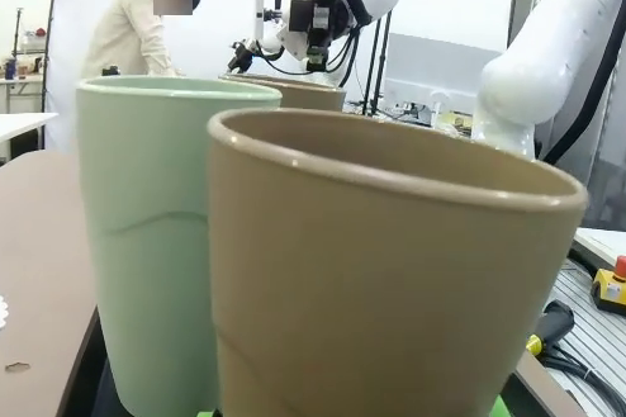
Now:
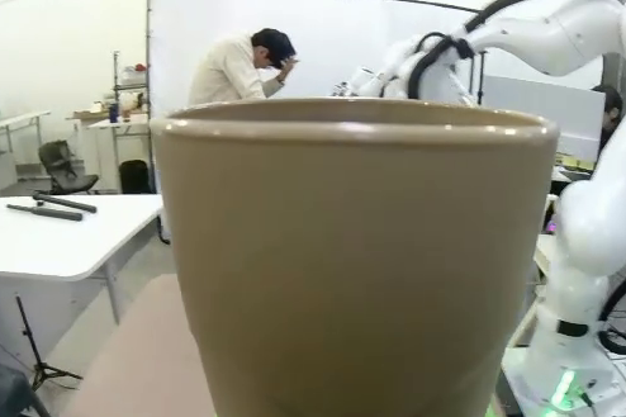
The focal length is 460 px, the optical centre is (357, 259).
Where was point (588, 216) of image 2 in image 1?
[516, 62]
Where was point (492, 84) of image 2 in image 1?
[394, 44]
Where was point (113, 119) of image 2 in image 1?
[8, 77]
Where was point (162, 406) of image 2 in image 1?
[8, 232]
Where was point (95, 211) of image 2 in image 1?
out of view
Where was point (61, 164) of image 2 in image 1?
out of view
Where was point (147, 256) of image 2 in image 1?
hidden
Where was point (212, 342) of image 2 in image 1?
on the gripper
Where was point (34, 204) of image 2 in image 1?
out of view
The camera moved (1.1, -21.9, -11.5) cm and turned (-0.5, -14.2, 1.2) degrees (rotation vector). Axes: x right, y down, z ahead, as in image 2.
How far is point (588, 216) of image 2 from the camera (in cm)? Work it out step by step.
Same point in image 1: (516, 62)
Lens distortion: too large to triangulate
Estimated depth: about 61.0 cm
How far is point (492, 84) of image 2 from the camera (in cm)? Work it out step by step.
Same point in image 1: (394, 44)
Lens distortion: too large to triangulate
Estimated depth: about 200.2 cm
